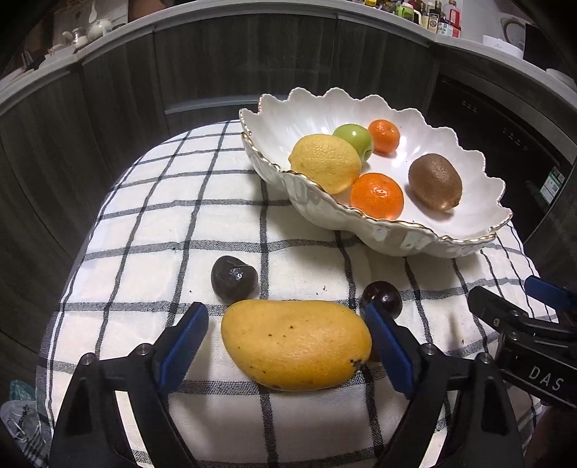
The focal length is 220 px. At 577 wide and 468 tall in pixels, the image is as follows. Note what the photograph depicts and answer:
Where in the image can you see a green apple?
[354,139]

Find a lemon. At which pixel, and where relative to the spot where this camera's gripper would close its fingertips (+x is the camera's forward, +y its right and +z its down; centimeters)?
(325, 162), offset (3.0, 3.0, -9.8)

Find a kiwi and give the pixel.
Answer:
[435,181]

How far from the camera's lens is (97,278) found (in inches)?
5.35

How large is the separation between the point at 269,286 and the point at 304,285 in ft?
0.077

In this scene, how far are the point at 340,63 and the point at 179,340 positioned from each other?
82.2 centimetres

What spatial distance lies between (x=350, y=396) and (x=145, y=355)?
0.107 metres

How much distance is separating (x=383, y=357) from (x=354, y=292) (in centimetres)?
6.6

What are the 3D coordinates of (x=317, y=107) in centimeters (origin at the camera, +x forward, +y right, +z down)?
(26.2, 4.3, -19.1)

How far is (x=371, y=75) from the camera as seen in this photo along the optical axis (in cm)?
56.2

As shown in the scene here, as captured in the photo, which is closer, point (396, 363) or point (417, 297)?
point (396, 363)

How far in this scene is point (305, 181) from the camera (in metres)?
0.110

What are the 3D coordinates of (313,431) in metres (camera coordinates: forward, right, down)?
(0.088, 0.015, 0.102)

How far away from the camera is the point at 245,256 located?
0.162m

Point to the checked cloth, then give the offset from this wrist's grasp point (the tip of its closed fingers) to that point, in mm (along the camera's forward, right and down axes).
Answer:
[144,230], offset (41, -128, -47)

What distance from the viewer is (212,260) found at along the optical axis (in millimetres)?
157

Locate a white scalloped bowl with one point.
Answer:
[390, 234]

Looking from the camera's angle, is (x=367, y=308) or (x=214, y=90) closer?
(x=367, y=308)

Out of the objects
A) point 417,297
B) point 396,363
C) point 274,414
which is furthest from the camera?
point 417,297

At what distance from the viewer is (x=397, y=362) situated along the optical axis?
7.0 cm

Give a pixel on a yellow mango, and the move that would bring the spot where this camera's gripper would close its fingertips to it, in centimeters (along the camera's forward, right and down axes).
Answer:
(296, 344), offset (-3.9, 0.5, 1.0)

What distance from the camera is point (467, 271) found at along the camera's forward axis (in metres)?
0.159

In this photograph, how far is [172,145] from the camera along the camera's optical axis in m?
0.280
